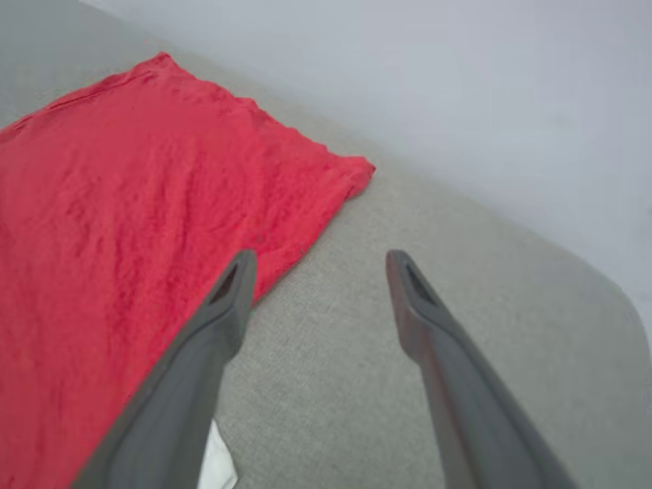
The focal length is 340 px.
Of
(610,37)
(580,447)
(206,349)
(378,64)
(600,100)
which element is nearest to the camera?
(206,349)

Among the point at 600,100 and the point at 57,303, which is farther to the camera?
the point at 600,100

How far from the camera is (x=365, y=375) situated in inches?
10.43

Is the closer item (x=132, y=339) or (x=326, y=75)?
(x=132, y=339)

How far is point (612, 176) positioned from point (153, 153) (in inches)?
24.38

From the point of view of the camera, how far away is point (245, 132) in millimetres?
393

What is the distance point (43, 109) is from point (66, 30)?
205 mm

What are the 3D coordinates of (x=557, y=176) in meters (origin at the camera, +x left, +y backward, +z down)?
(-0.363, -0.519, -0.107)

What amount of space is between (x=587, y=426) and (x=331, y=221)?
0.299m

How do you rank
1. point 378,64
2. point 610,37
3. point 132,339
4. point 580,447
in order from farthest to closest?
point 378,64 → point 610,37 → point 580,447 → point 132,339

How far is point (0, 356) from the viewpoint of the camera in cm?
21.6

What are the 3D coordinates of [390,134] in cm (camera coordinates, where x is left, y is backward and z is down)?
(-11.6, -60.3, -20.0)

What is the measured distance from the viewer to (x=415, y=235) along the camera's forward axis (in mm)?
366

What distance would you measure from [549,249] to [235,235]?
15.37 inches

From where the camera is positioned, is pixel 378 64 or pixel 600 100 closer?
pixel 600 100

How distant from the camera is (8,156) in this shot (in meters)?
0.295

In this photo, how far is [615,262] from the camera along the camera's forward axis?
0.563 meters

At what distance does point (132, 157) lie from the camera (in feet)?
1.070

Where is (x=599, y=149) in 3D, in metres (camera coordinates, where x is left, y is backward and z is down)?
(-0.389, -0.468, -0.136)

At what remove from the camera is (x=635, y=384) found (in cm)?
33.5

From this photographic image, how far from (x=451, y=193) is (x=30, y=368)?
457mm

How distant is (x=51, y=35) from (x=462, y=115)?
0.610 m

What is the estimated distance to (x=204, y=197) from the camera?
1.056 ft
